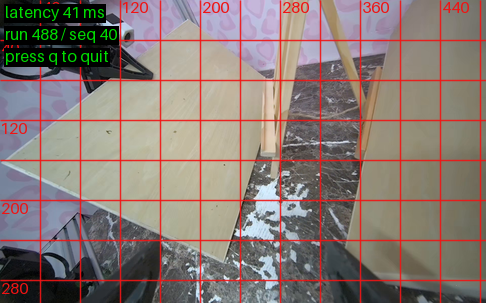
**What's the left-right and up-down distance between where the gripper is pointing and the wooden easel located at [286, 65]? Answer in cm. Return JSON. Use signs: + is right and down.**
{"right_cm": 5.2, "down_cm": -8.4}

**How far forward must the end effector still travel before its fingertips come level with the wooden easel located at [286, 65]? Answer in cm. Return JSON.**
{"answer_cm": 16.3}

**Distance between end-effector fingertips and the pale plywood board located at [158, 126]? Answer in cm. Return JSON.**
{"answer_cm": 25.7}

